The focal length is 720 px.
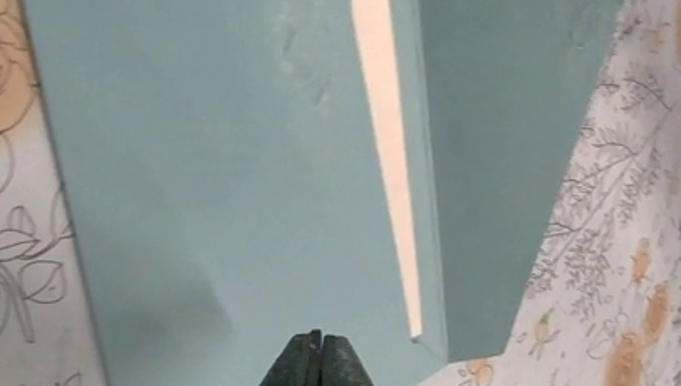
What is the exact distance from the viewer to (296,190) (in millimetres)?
181

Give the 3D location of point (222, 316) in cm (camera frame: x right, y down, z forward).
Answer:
(-2.8, 2.9, 16.8)

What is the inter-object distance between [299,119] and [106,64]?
5.2cm

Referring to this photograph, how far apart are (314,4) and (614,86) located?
6.67 inches

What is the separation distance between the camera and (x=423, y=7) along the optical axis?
0.212 meters

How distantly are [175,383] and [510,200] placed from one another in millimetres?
139

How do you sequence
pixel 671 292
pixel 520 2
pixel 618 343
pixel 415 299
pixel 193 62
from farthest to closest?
pixel 671 292 → pixel 618 343 → pixel 520 2 → pixel 415 299 → pixel 193 62

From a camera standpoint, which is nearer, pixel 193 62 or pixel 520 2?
pixel 193 62

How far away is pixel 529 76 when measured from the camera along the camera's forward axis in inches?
10.04

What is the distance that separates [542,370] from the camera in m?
0.280

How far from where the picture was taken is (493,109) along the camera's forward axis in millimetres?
241

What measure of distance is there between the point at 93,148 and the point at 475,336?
149mm

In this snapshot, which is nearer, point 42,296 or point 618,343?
point 42,296

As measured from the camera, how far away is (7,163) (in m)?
0.132

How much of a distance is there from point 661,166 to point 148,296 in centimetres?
27.5

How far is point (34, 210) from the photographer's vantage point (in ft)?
0.444

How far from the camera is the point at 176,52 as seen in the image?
15.5 cm

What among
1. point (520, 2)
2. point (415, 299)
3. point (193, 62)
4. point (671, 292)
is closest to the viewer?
point (193, 62)

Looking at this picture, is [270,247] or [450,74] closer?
[270,247]

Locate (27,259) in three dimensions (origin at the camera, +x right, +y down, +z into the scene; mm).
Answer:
(-59, 13, 135)

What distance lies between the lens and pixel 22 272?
0.134 metres

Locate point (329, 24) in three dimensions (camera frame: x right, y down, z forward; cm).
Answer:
(-0.3, -4.2, 18.5)

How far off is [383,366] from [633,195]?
172mm
